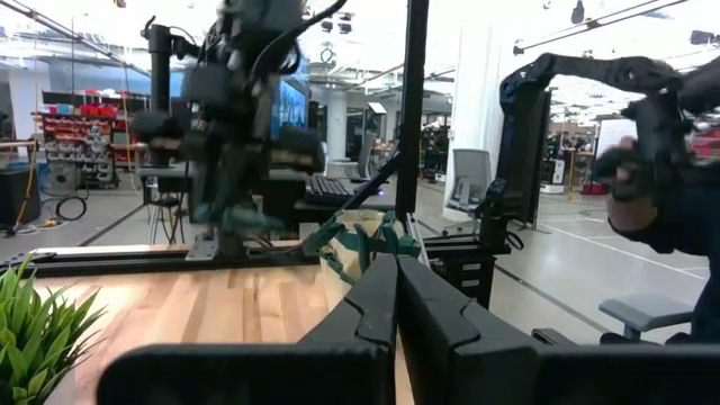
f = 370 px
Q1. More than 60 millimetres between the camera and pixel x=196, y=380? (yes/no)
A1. no

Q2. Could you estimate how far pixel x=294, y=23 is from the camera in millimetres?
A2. It's 330 millimetres away.

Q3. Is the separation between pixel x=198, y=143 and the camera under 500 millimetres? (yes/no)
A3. yes

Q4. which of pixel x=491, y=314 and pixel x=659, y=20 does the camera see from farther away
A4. I think pixel x=659, y=20.

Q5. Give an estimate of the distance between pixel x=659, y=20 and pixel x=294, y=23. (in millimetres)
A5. They're about 4938 millimetres apart.

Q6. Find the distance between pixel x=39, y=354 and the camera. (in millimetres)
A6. Roughly 261 millimetres.

